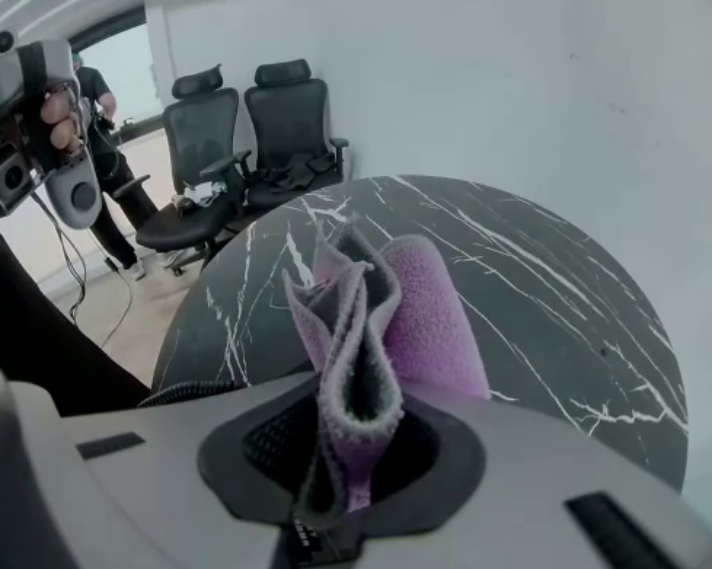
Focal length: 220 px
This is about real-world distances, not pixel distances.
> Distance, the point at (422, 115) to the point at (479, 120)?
23.7 cm
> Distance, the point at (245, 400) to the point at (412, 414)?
5.9 cm
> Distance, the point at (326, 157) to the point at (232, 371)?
130.9 cm
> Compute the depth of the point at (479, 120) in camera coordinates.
48.8 cm
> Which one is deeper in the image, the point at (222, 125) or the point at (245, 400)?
The point at (222, 125)
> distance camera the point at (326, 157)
119.1 cm
